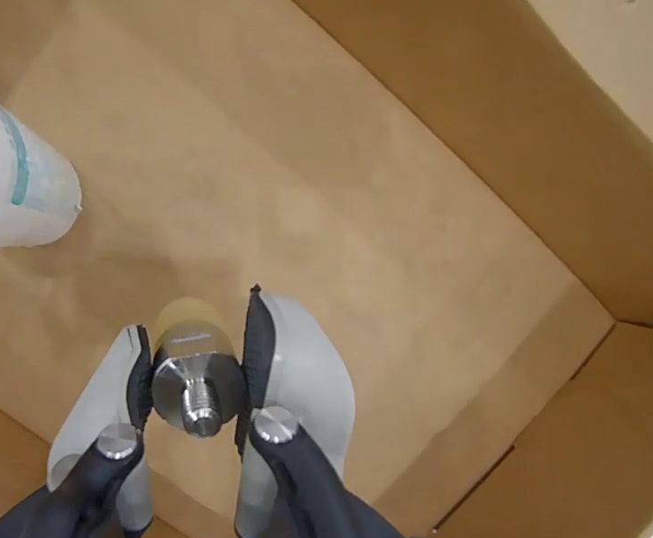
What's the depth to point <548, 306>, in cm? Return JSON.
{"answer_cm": 21.9}
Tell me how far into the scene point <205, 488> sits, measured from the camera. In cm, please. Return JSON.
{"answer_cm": 17.8}
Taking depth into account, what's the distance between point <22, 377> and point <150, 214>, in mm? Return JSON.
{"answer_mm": 88}
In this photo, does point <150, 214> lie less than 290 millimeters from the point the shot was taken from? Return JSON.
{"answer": true}
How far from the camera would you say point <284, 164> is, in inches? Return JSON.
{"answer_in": 7.1}
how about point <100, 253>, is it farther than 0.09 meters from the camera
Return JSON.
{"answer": true}
